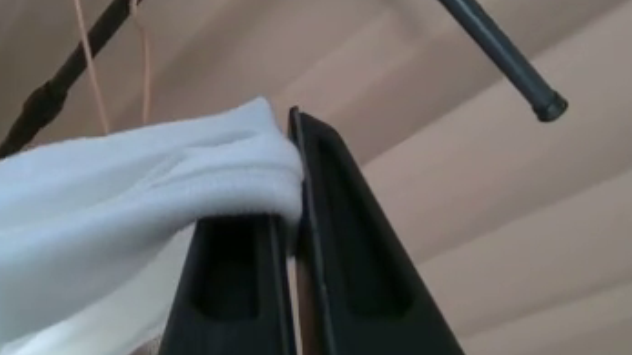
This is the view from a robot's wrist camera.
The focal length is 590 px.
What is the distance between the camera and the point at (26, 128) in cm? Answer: I'd estimate 60.8 cm.
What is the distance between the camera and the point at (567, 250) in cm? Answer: I'd estimate 84.9 cm.
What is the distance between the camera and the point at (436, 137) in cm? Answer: I'd estimate 75.9 cm.
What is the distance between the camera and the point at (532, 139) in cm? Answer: I'd estimate 73.9 cm.
